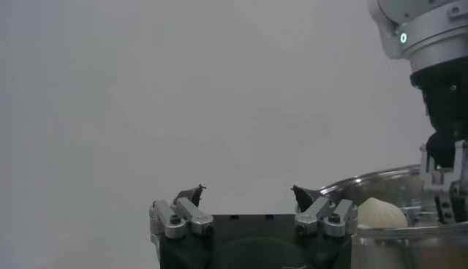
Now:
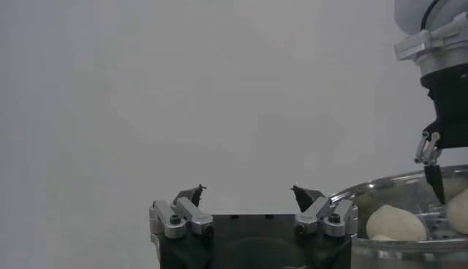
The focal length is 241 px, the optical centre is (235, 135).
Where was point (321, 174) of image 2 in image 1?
[312, 169]
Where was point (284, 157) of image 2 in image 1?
[277, 153]
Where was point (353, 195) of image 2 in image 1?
[341, 189]
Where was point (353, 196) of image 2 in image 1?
[341, 189]
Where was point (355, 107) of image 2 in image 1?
[346, 105]
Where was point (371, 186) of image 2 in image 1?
[358, 180]
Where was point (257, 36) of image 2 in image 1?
[252, 33]
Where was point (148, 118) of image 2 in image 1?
[143, 112]
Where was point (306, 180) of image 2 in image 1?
[297, 175]
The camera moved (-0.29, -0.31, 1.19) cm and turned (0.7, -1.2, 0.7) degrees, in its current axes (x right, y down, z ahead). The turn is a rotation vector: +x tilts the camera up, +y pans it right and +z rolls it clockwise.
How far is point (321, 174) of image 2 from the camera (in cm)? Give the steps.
In image 1: (312, 169)
Lens distortion: small
With the camera's turn undone = (312, 169) rotated by (-0.7, 1.2, -0.7) degrees = (318, 171)
Disparity in x = 318 - 321 = -3 px, too small to triangulate
Estimated depth ~ 61.8 cm
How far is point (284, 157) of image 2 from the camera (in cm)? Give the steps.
In image 1: (277, 153)
Lens distortion: small
With the camera's turn undone = (277, 153) rotated by (-0.7, 1.2, -0.7) degrees = (283, 155)
Disparity in y = 155 - 157 = -2 px, too small to triangulate
Estimated depth ~ 61.2 cm
